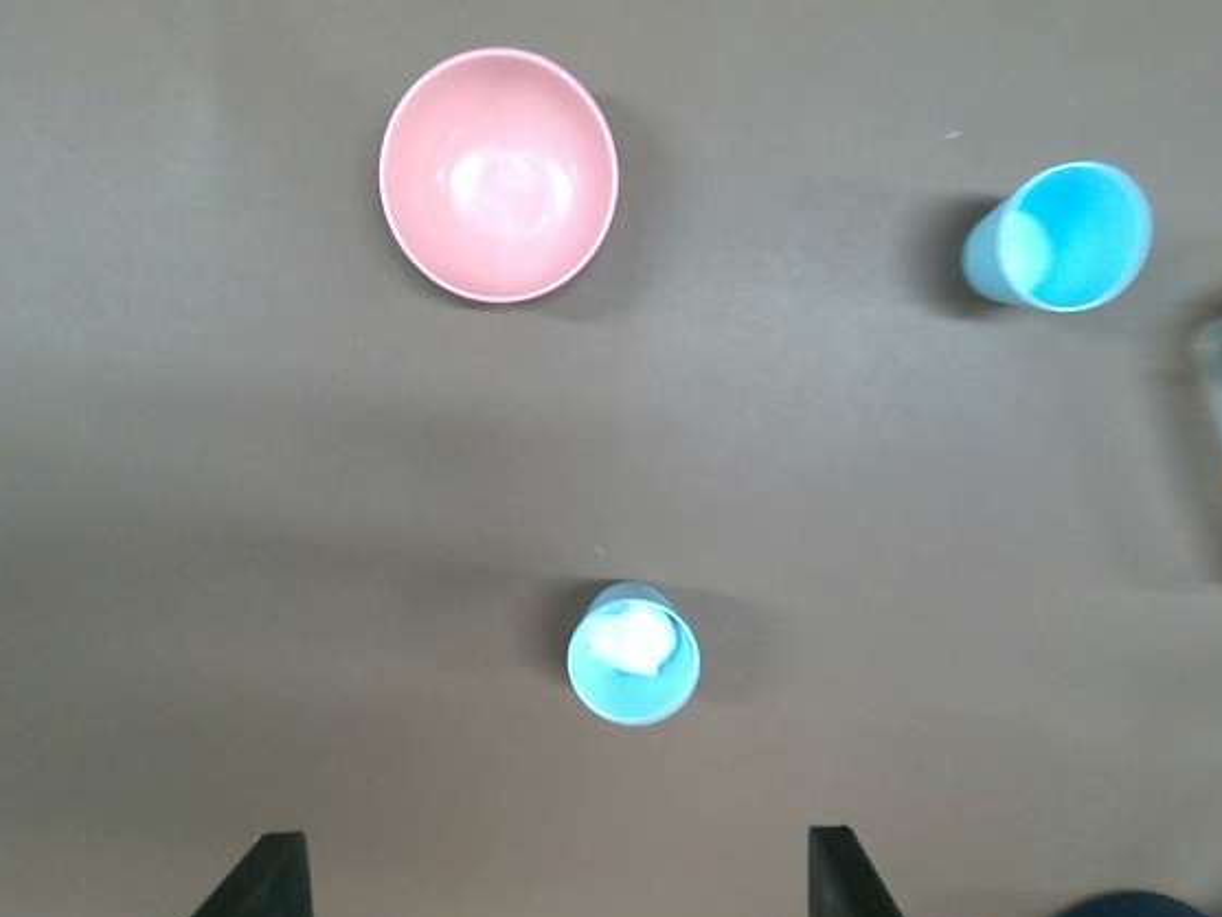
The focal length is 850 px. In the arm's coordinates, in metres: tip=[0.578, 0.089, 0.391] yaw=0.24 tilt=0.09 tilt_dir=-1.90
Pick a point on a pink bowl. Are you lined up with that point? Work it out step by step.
Pink bowl: pixel (496, 163)
Spot straight below the gripper: (624, 502)
Offset right in the picture: about -0.075 m
Offset up in the picture: about 0.210 m
Picture right, in the arm's axes = (cos(yaw), sin(yaw)) = (cos(0.24), sin(0.24)) = (0.971, 0.238)
Picture up, in the arm's axes = (-sin(yaw), cos(yaw)) = (-0.238, 0.971)
Move = offset right * picture right + offset up * picture up = -0.075 * (0.971, 0.238) + 0.210 * (-0.238, 0.971) = (-0.123, 0.186) m
New position = tip + move = (0.578, 0.089) + (-0.123, 0.186) = (0.455, 0.275) m
Distance to move = sqrt((-0.123)^2 + 0.186^2) = 0.223 m
Lined up (within 0.02 m)? 0.223 >= 0.02, so no
